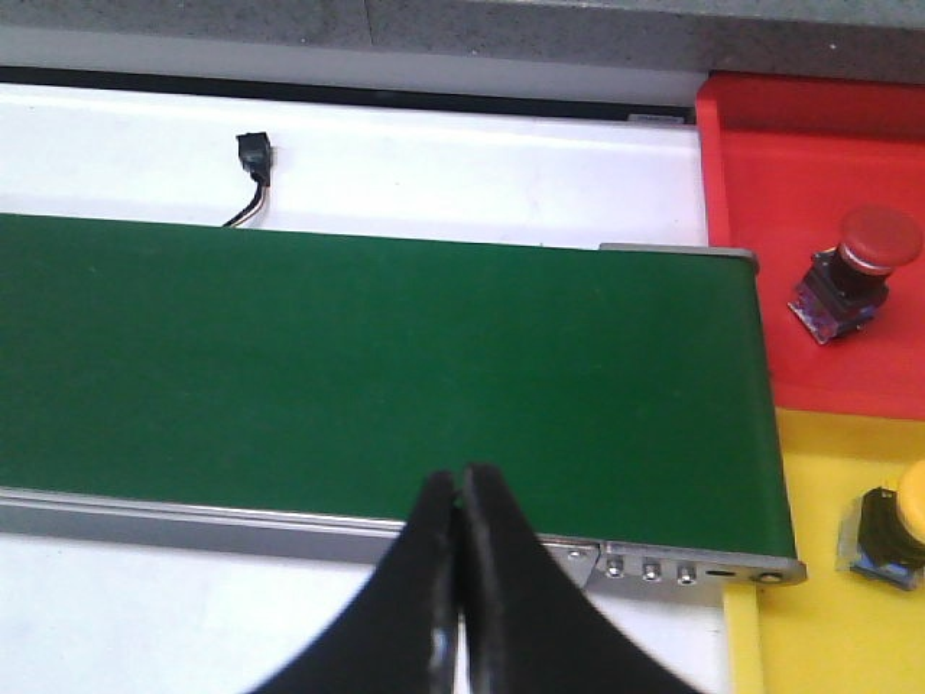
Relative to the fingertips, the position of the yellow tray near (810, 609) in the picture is lower.
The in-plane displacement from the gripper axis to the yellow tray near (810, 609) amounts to 15.8 centimetres to the right and 16.6 centimetres down.
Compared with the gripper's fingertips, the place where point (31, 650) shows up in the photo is lower.
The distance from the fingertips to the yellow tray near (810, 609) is 28.4 centimetres.
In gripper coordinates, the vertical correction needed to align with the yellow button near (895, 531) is 11.5 centimetres down.
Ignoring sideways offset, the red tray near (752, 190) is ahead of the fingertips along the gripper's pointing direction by 37.6 centimetres.
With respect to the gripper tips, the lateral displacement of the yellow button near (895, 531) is 18.1 centimetres to the right.
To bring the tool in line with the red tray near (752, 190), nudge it right.
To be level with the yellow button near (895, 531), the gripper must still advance 15.8 centimetres.
